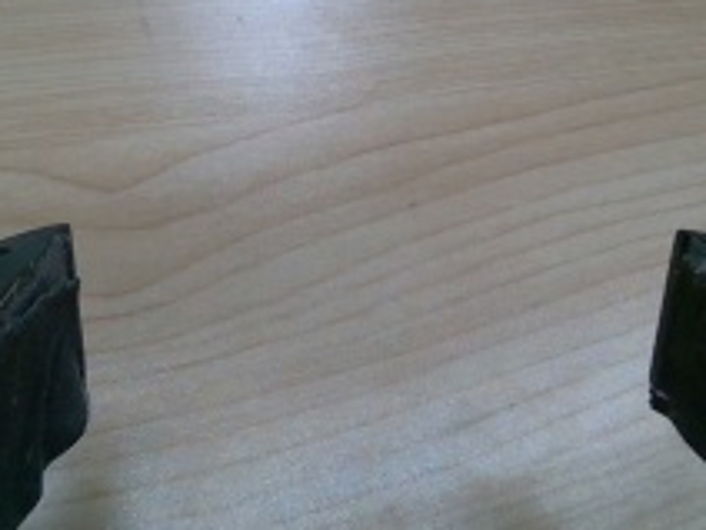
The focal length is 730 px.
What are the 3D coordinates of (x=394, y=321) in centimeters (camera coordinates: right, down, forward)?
(0.7, 1.0, 13.1)

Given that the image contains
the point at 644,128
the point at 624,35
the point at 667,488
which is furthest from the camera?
the point at 624,35

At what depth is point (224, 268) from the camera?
0.132 metres

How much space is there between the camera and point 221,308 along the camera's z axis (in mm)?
127

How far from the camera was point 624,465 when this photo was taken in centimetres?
12.2

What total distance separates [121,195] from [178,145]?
0.057ft

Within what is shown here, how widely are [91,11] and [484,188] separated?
102mm

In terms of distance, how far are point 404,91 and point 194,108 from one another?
0.049m

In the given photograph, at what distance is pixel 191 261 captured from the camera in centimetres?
13.1

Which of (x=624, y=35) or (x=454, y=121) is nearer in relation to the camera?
(x=454, y=121)

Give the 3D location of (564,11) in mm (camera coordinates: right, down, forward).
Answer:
(56, -68, 198)

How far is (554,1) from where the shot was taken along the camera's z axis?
0.656ft

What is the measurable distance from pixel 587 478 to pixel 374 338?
4.1cm

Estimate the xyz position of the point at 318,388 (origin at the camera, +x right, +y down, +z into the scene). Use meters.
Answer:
(-0.006, 0.021, 0.121)

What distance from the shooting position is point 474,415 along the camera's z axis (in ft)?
0.403

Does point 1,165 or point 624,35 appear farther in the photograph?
point 624,35

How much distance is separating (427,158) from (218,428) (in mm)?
75

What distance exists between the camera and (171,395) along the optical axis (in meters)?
0.116

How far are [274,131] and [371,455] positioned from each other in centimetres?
7.3

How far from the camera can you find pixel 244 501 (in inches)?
4.25

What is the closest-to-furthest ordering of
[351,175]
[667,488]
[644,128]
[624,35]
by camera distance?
[667,488] < [351,175] < [644,128] < [624,35]

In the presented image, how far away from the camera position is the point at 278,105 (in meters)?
0.159
